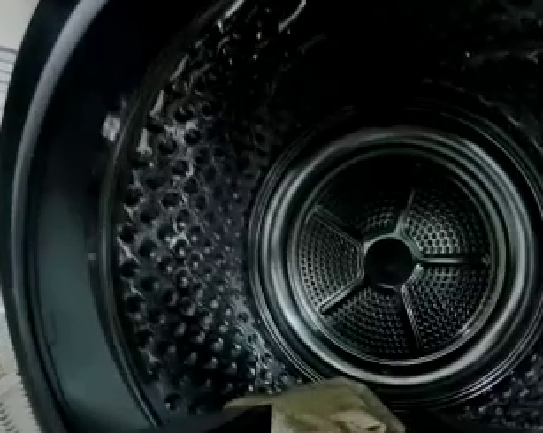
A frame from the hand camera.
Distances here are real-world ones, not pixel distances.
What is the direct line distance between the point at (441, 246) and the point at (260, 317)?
37.2 cm
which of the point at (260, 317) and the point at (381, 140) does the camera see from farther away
the point at (260, 317)
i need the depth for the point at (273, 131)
47.2 cm
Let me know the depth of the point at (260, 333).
50.4 cm
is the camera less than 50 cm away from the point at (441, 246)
yep
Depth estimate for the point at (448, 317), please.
36.4 cm
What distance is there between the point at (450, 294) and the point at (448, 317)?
4.2 cm
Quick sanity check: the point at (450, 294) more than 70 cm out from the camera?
nope
